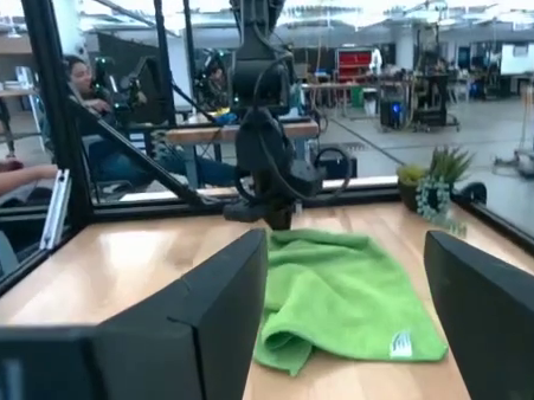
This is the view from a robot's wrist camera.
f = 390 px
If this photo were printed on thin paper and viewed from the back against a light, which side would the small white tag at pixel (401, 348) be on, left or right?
left
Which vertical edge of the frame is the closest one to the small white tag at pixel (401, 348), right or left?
right
